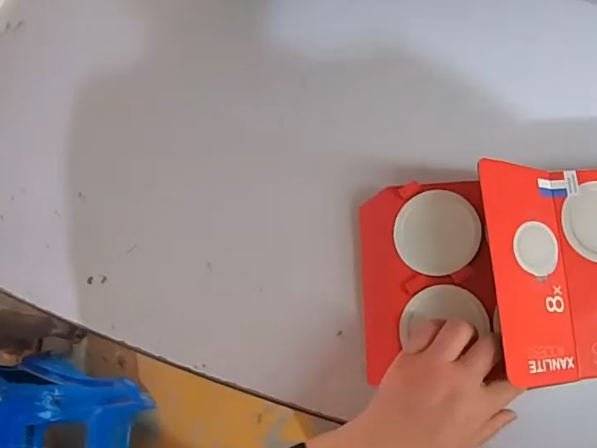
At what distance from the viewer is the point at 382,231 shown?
448mm

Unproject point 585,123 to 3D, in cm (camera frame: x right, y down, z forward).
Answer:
(28.5, -11.6, 47.2)

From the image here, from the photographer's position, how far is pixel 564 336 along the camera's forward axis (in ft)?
1.17

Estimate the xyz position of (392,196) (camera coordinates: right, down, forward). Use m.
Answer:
(0.080, -0.024, 0.444)

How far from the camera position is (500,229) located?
0.36m

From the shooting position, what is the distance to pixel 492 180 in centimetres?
37.8

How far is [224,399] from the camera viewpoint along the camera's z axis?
1.26 metres

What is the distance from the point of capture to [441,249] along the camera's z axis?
0.41 meters

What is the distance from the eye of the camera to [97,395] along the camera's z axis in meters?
1.14

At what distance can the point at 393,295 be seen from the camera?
0.42 meters

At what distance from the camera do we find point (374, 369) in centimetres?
42.7
